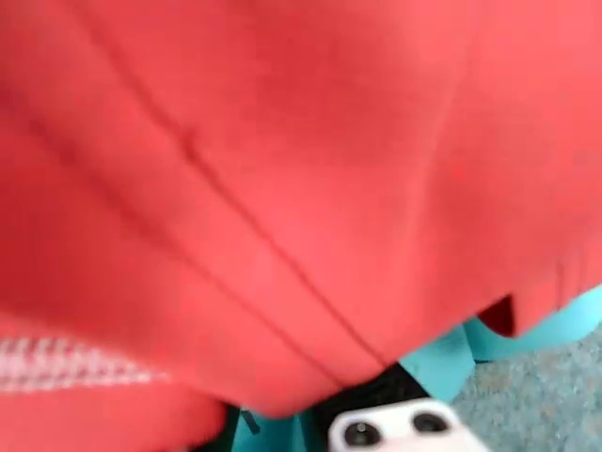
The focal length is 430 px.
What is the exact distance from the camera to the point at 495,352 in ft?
0.548

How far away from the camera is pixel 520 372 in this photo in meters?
0.187
